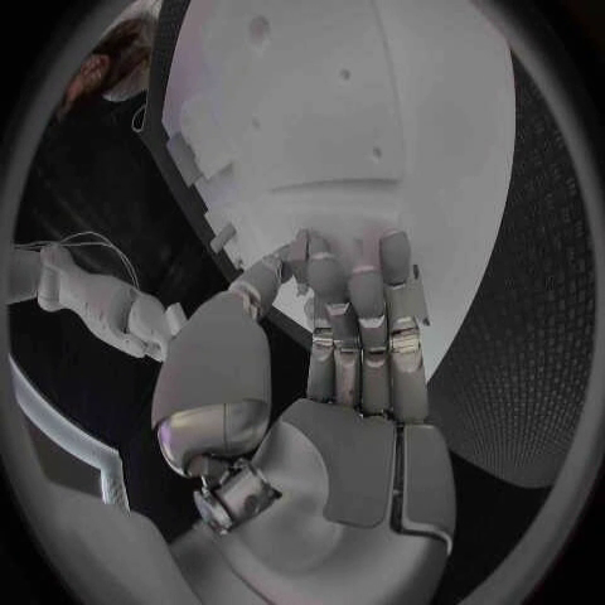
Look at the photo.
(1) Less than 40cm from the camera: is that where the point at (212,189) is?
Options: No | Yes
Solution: Yes
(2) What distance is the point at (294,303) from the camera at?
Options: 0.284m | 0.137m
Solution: 0.284m
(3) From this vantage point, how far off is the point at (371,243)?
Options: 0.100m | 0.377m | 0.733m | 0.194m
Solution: 0.100m
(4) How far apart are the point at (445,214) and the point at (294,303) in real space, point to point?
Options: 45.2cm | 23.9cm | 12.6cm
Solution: 23.9cm
